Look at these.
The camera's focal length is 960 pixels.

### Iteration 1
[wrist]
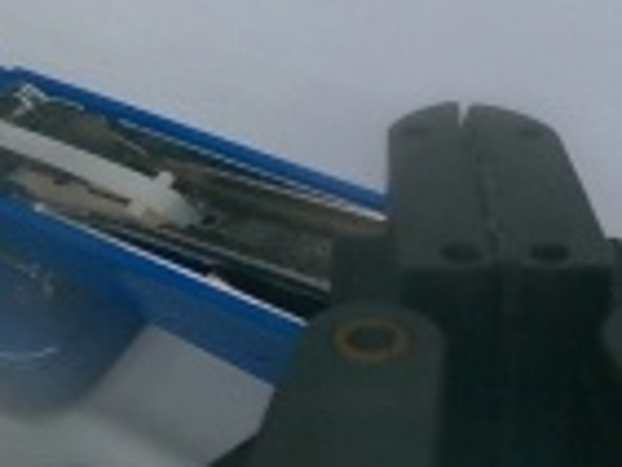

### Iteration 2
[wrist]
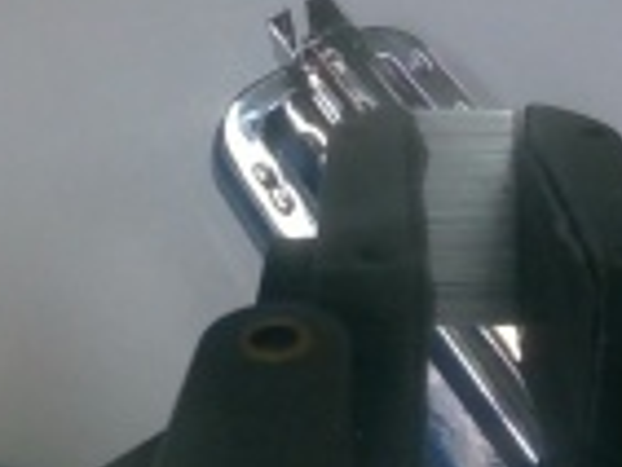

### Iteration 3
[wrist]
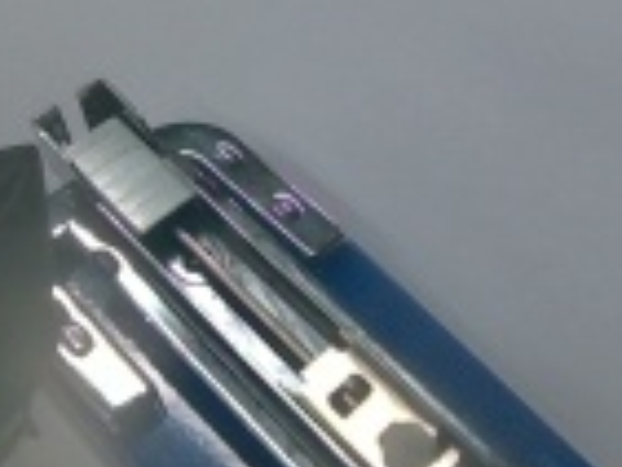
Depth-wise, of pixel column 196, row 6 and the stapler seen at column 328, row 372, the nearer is the stapler seen at column 328, row 372.
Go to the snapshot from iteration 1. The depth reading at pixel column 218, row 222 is 13.1 centimeters.
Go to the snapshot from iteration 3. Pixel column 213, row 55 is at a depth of 22.8 centimeters.
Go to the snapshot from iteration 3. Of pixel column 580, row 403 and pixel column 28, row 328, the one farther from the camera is pixel column 580, row 403.
